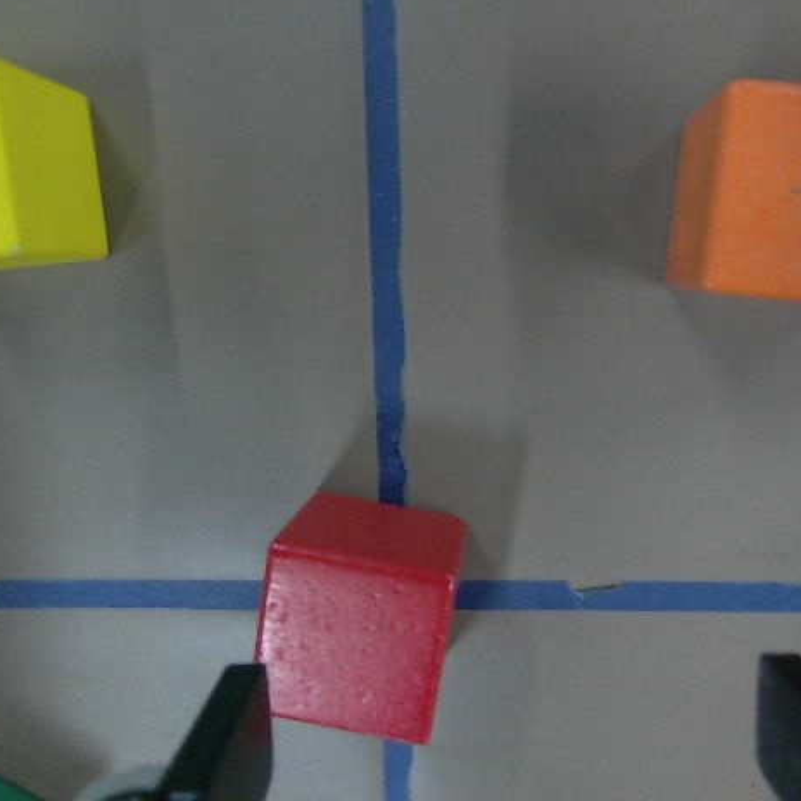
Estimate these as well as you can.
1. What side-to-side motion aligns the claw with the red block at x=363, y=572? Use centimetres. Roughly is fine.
3 cm left.
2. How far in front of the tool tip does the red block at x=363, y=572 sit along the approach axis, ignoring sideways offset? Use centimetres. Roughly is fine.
About 5 cm.
